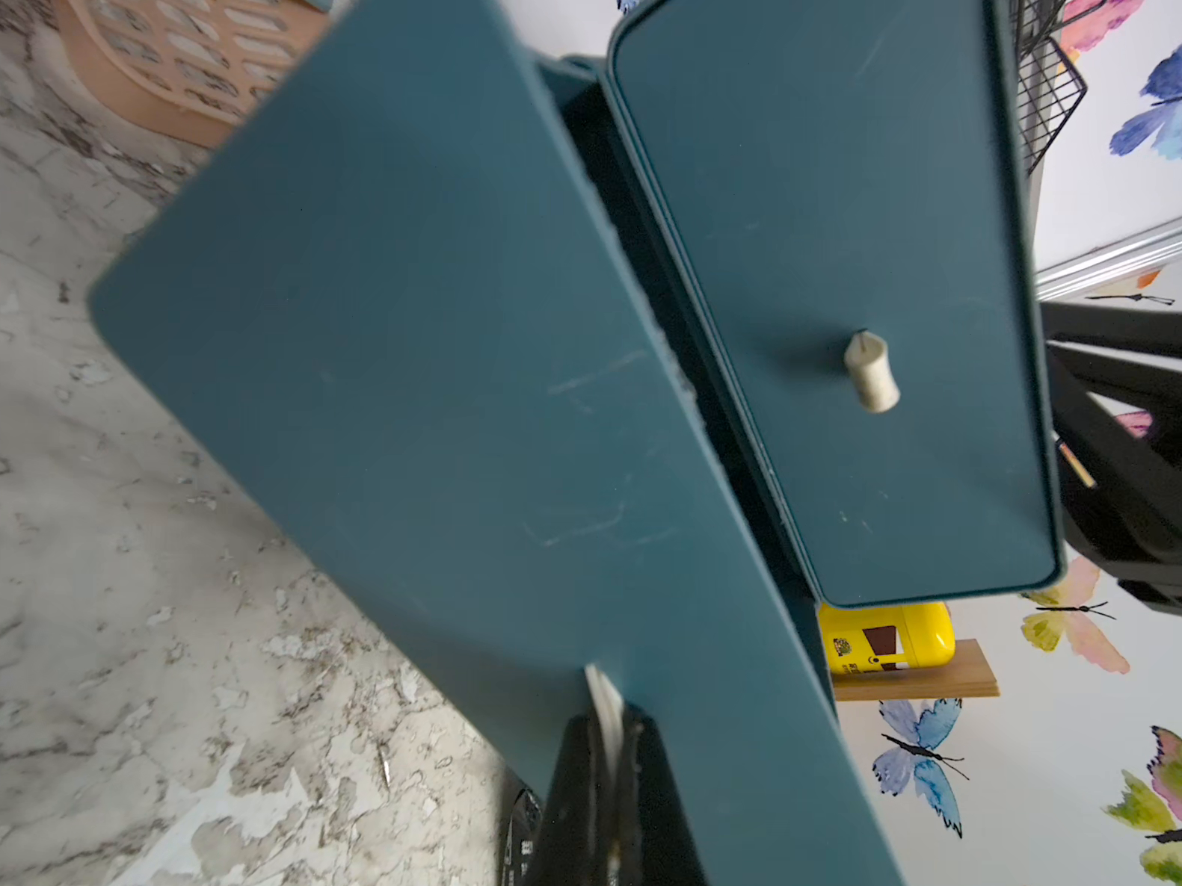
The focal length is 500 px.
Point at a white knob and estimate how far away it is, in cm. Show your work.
Pixel: (872, 373)
Edges: (860, 332), (881, 412)
Apparent size = √((881 − 860)² + (412 − 332)²) = 83 px
Physical size ≈ 2.0 cm
Distance from the camera = focal length × physical size / apparent size = 500 × 2.0 / 83 = 12.0 cm
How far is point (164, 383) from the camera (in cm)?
7.6
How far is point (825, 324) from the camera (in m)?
0.132
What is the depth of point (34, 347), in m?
0.136
